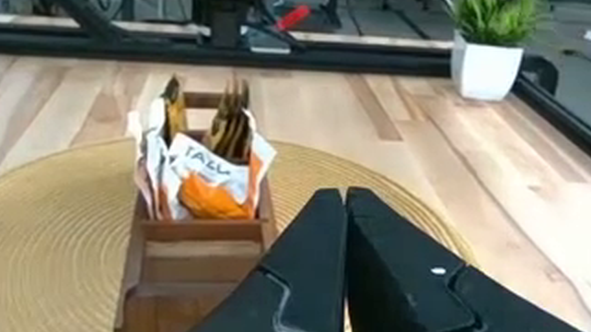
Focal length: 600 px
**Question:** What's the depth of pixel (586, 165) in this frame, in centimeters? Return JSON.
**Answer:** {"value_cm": 56.7}

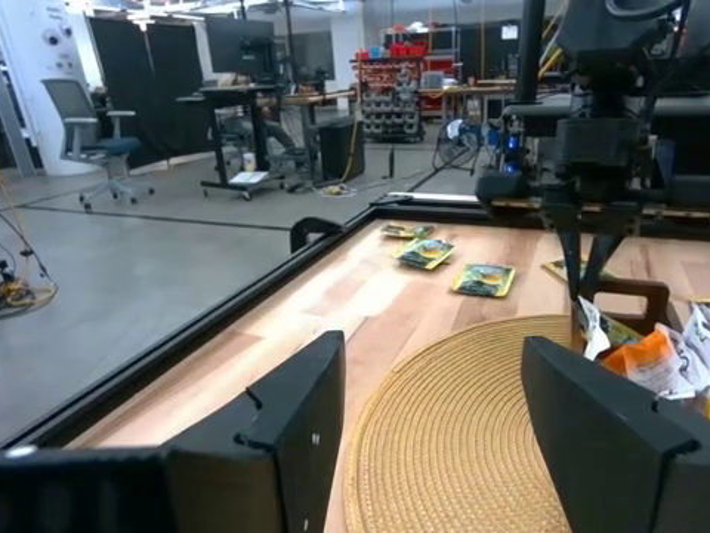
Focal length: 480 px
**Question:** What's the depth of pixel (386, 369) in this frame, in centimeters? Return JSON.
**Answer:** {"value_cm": 38.7}

